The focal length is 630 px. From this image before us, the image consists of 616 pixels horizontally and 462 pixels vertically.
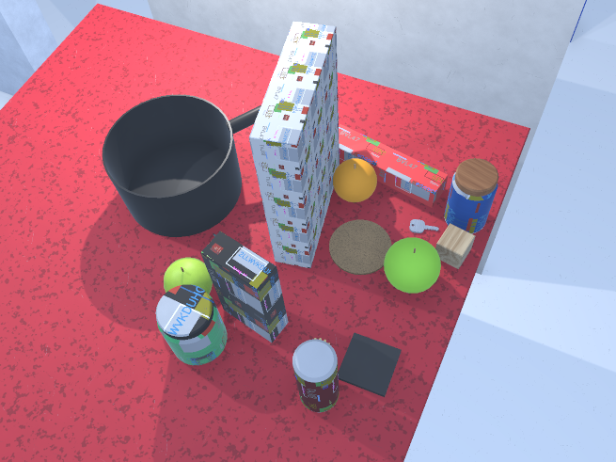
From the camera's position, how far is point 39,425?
85.7 centimetres

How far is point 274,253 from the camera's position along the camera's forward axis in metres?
0.948

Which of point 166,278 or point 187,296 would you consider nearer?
point 187,296

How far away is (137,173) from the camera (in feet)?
3.508

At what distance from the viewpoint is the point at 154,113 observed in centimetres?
102.8

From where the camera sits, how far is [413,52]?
1.262 m

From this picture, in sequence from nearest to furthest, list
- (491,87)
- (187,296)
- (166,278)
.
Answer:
(187,296), (166,278), (491,87)

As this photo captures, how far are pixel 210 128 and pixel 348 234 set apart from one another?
0.966ft

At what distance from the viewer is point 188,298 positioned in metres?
0.827

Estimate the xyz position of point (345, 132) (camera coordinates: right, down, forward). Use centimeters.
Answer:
(6.2, -16.2, 104.5)

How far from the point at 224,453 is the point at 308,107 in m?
0.455

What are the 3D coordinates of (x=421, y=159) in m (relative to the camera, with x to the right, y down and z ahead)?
(0.188, -0.118, 1.055)

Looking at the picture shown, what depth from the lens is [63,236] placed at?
1.016 metres

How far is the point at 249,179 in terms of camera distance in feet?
3.459

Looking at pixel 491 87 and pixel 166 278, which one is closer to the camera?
pixel 166 278

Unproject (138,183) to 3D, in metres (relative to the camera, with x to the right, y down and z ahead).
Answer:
(-0.284, -0.079, 1.058)

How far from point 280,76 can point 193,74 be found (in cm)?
47.4

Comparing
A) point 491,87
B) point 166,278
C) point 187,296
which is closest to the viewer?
point 187,296

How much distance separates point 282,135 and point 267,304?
0.731 feet

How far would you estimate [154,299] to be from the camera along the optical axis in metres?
0.948

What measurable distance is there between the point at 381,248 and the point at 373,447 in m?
0.292

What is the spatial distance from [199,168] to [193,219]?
0.434 ft
